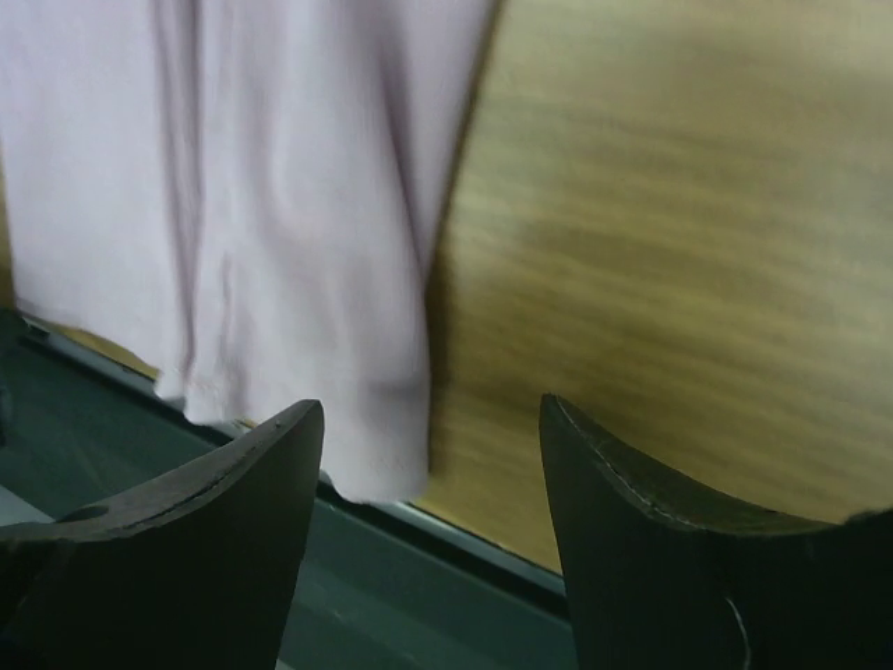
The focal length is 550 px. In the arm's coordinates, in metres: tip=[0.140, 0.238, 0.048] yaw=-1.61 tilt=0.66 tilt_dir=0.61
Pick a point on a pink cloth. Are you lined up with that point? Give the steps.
Pink cloth: at (228, 166)
Spot straight below the gripper: (466, 375)
Gap right in the picture ≈ -0.080 m
Gap up in the picture ≈ 0.061 m
Picture right, in the arm's axes = (cos(yaw), sin(yaw)) = (cos(-1.61), sin(-1.61)) = (-0.039, -0.999)
Picture up, in the arm's axes = (-sin(yaw), cos(yaw)) = (0.999, -0.039)
Move = gap right × picture right + gap up × picture up = -0.080 × (-0.039, -0.999) + 0.061 × (0.999, -0.039) = (0.064, 0.078) m
Target = tip + move = (0.140, 0.238) + (0.064, 0.078) = (0.204, 0.316) m
Distance to move = √(0.064² + 0.078²) = 0.101 m
Lined up (within 0.02 m)? 0.101 ≥ 0.02, so no
